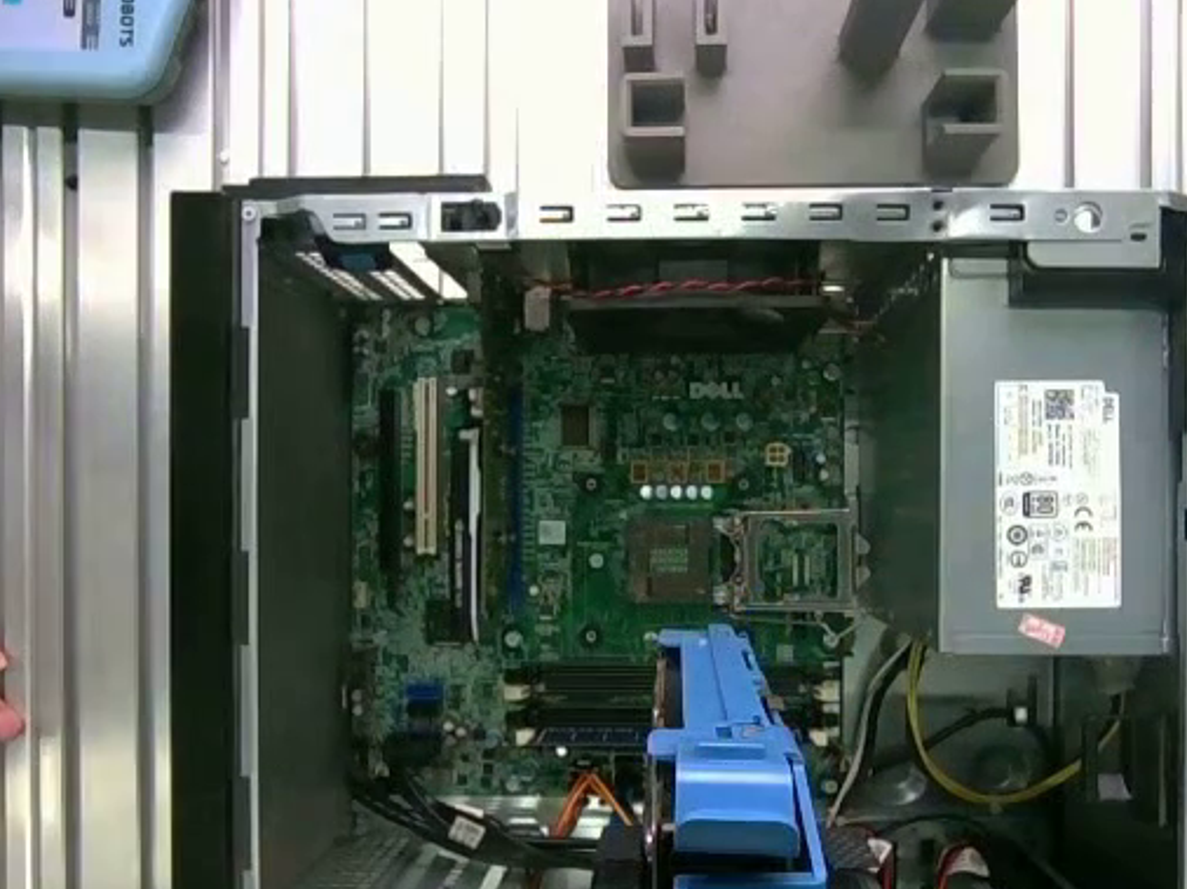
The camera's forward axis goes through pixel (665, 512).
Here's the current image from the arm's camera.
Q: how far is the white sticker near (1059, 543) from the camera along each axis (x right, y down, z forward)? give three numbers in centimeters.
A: 13.4, 1.0, 31.7
